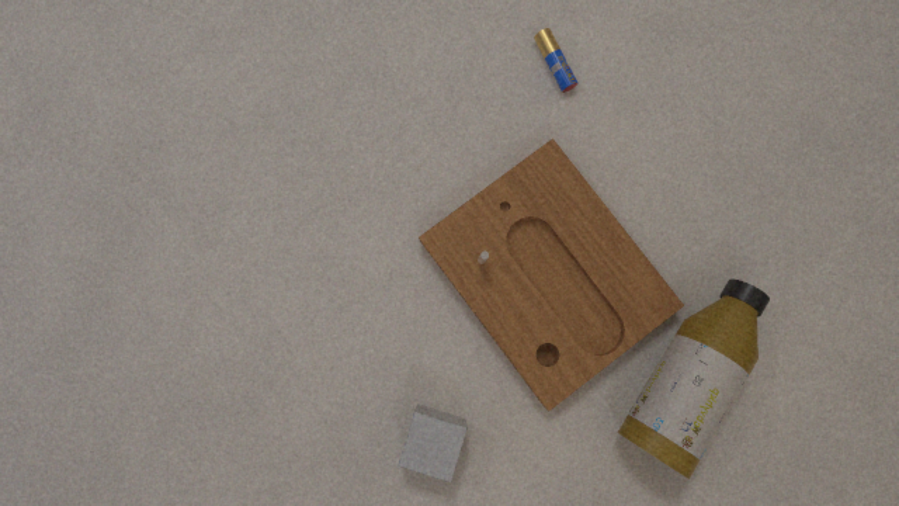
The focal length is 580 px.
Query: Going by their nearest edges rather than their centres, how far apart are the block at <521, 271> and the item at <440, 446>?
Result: 5 centimetres.
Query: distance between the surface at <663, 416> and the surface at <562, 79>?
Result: 26 centimetres.
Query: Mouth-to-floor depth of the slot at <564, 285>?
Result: 1 centimetre.
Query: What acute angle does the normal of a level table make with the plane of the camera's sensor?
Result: 84°.
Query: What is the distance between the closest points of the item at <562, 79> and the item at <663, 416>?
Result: 19 centimetres.
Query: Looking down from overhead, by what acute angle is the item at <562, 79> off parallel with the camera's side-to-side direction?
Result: 64°.
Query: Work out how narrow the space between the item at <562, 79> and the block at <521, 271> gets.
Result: 4 centimetres.
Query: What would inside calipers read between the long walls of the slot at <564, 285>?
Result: 4 centimetres.
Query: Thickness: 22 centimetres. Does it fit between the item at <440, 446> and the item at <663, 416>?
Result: No.
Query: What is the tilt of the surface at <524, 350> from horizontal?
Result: 0°.
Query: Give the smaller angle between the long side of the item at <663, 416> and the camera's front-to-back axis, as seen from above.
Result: 28°.
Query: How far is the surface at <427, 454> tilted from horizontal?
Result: 0°.
